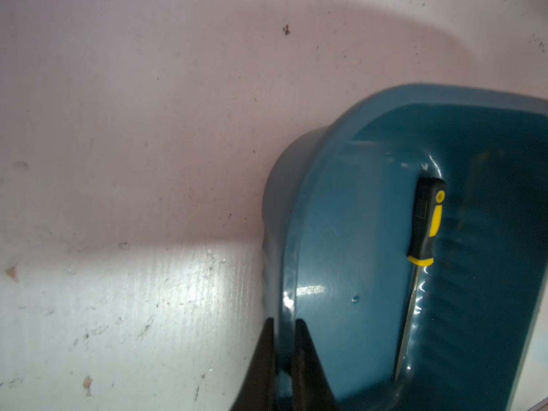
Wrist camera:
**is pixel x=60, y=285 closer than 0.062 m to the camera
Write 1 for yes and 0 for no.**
0

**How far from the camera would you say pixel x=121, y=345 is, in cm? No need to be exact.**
12 cm

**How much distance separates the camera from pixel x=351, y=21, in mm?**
123 mm

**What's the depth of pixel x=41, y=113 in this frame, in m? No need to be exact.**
0.09 m

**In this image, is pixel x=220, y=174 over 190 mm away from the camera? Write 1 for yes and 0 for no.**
0

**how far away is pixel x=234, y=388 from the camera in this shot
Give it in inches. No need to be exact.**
6 in

